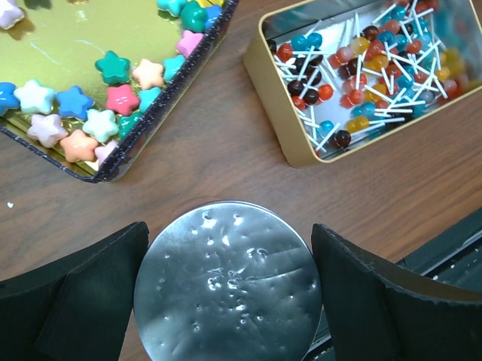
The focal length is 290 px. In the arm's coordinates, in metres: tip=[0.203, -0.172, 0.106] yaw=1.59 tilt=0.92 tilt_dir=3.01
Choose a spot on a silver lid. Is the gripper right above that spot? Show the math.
Silver lid: at (228, 282)
Where the gripper would land: (229, 231)
Gap right in the image ≈ -0.003 m
Gap up in the image ≈ -0.021 m
Image right, in the arm's axes = (cos(yaw), sin(yaw)) = (cos(1.59), sin(1.59)) = (-0.019, 1.000)
Image up, in the arm's axes = (-sin(yaw), cos(yaw)) = (-1.000, -0.019)
Move = gap right × image right + gap up × image up = -0.003 × (-0.019, 1.000) + (-0.021) × (-1.000, -0.019) = (0.021, -0.003) m
Goal = tip + move = (0.203, -0.172) + (0.021, -0.003) = (0.224, -0.175) m
Distance to move = √(0.021² + (-0.003)²) = 0.021 m
Lined up (within 0.02 m)? 0.021 ≥ 0.02, so no
